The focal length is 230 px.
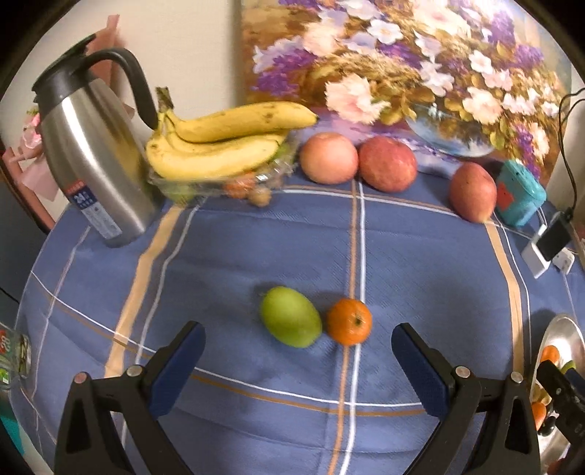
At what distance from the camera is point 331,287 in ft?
0.659

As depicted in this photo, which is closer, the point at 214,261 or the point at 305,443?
the point at 305,443

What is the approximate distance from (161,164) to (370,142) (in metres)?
0.256

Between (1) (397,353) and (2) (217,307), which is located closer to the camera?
(1) (397,353)

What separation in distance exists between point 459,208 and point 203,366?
345 mm

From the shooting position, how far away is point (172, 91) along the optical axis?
0.901 feet

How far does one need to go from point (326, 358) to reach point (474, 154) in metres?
0.369

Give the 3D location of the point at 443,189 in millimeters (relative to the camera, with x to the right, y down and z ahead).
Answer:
(225, -103, 277)

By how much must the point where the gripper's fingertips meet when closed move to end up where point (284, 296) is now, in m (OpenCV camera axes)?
(-0.008, -0.005, 0.033)

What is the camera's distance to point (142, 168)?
0.734ft

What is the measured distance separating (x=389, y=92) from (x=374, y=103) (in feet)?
0.093

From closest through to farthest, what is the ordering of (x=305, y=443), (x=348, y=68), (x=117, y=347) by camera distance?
(x=305, y=443), (x=117, y=347), (x=348, y=68)

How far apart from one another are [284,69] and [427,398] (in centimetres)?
35.0

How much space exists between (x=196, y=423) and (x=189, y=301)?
11.5cm

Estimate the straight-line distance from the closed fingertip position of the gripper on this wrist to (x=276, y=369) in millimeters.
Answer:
66

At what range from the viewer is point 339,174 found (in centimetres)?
25.4

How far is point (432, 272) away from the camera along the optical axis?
0.663ft

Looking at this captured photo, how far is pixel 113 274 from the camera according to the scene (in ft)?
0.705

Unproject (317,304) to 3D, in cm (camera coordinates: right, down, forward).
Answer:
(1.8, 4.1, 19.2)

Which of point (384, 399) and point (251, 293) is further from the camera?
point (251, 293)

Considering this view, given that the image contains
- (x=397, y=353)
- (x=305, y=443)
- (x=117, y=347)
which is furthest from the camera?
(x=117, y=347)

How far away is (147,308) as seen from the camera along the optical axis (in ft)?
0.627

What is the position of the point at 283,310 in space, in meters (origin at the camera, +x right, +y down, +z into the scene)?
(-0.009, 0.039, 0.158)

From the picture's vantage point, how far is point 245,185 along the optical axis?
24.5 cm

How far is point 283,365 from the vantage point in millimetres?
165

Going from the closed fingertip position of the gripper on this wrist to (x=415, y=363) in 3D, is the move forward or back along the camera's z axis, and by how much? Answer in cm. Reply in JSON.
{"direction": "back", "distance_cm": 5.2}

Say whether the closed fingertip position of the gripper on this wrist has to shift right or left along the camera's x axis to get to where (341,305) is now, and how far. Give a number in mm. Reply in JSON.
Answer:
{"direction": "right", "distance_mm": 35}
